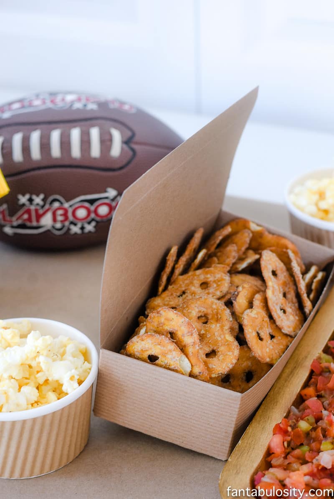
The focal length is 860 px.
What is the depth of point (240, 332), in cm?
39.3
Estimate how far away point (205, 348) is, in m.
0.377
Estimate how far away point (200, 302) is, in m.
0.391
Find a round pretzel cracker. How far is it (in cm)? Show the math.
Position in the image: (281, 294)
Opposite edges: (267, 249), (294, 335)
Apparent span = √((294 - 267)² + (335 - 249)²) = 90 px
True span ≈ 4.3 cm
Distance = focal length · true span / apparent span = 860 · 4.3 / 90 = 41.1 cm
